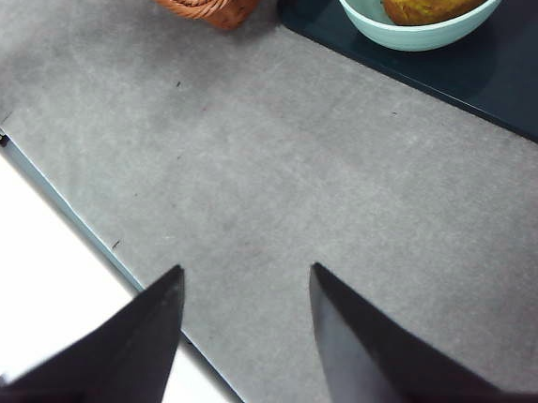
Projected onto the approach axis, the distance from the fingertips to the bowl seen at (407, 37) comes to 19.0 cm.
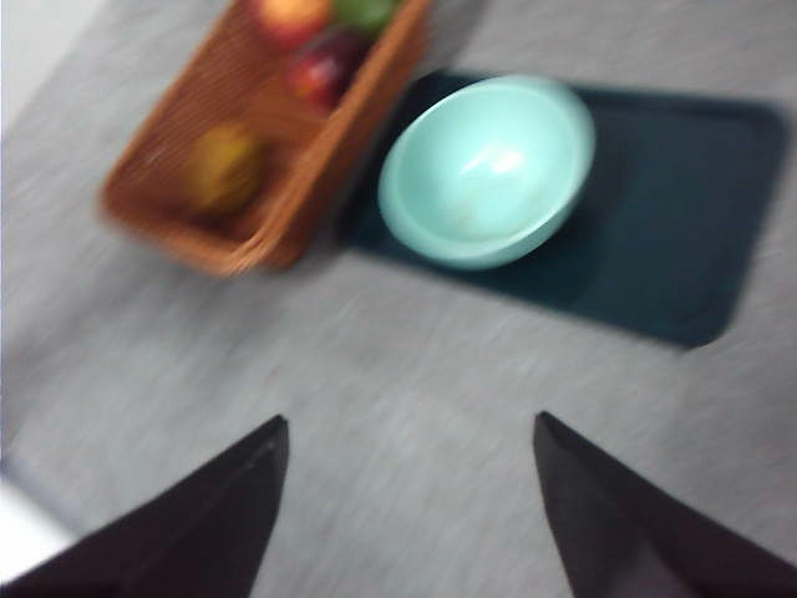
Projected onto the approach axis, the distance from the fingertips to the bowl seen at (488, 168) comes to 29.5 cm.
